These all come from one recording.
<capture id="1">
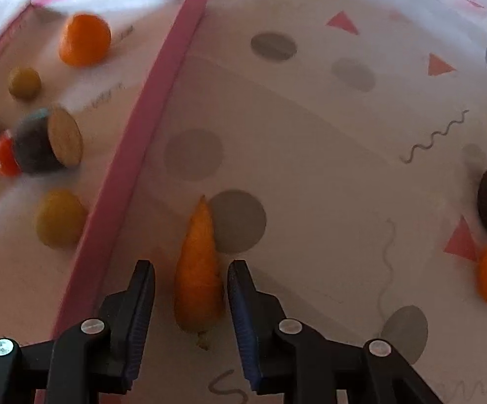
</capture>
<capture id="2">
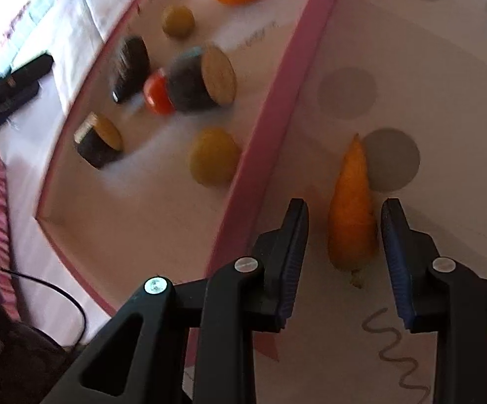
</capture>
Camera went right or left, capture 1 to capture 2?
left
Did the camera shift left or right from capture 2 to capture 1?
right
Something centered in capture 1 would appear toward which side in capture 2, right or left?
right
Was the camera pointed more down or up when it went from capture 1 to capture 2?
down
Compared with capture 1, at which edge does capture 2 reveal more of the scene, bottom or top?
bottom
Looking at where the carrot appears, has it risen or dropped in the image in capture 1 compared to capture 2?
dropped
